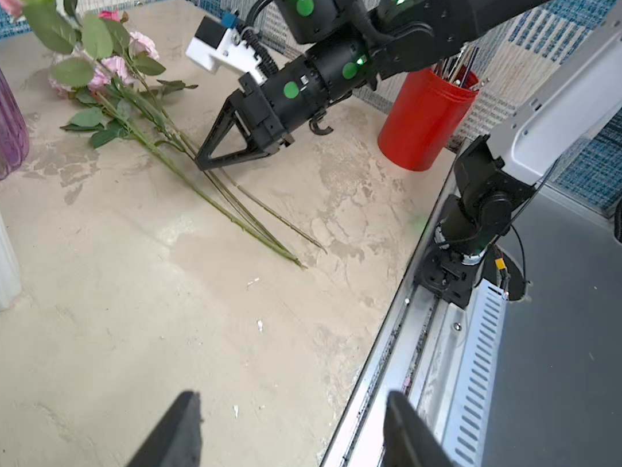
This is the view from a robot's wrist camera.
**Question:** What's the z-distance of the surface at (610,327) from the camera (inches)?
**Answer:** 21.8 in

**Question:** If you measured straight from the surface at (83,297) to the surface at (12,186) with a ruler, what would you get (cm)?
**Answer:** 17.0 cm

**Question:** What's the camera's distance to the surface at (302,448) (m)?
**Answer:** 0.354 m

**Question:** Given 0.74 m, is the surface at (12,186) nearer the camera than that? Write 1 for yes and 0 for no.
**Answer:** 1

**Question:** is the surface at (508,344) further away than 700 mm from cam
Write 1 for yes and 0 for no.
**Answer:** 0

